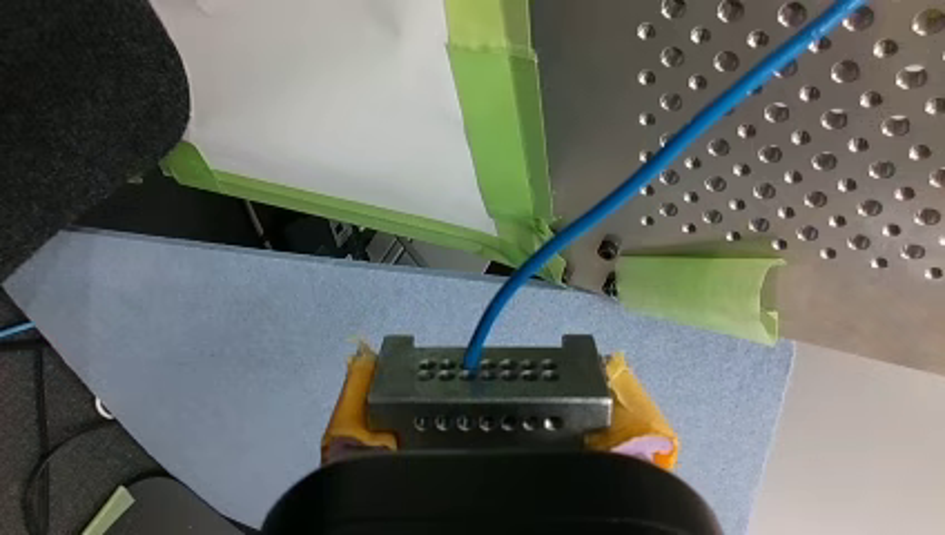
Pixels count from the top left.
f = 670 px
- The green tape at (700, 293): how long? No need to be exact.
- 8 centimeters.
- Work out whether the white sheet at (328, 117) or the blue-grey sheet at (206, 333) is the more distant one.
- The blue-grey sheet.
